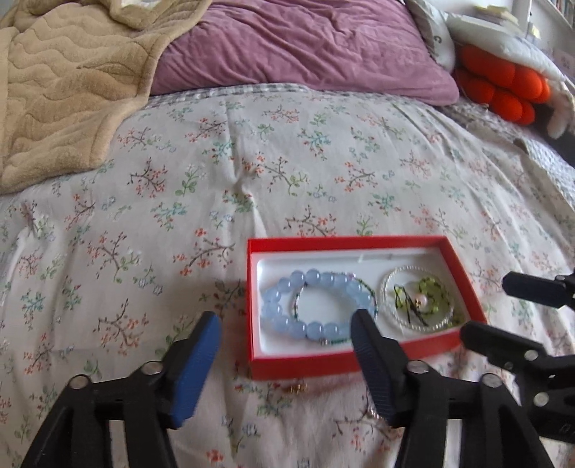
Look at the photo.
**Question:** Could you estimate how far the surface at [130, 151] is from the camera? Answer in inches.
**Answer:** 12.3

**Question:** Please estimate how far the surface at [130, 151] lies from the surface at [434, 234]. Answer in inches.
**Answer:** 16.6

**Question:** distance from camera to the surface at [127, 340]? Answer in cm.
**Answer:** 17.8

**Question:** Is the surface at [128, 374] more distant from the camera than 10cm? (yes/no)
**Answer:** Yes

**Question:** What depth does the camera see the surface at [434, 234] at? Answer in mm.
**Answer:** 279

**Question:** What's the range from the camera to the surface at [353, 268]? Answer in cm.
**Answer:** 20.6

